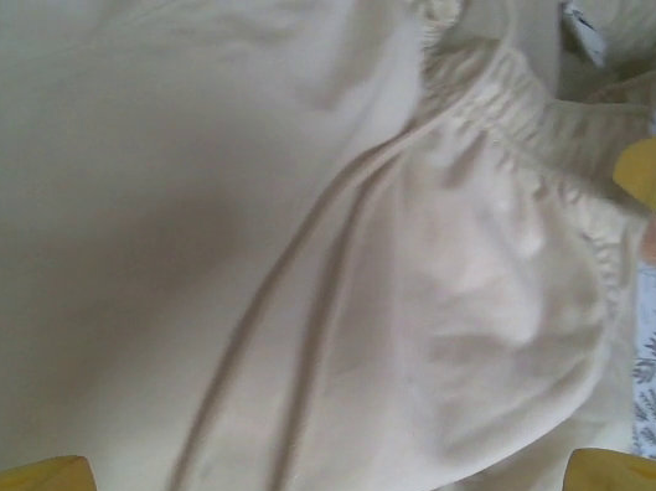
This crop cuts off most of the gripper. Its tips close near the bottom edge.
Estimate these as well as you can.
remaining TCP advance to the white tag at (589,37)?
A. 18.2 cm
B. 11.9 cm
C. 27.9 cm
C

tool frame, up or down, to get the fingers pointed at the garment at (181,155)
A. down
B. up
B

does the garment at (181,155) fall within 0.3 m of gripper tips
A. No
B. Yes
B

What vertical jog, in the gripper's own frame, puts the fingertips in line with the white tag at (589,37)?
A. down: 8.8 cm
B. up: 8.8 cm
B

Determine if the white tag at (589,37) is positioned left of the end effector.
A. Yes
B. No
B

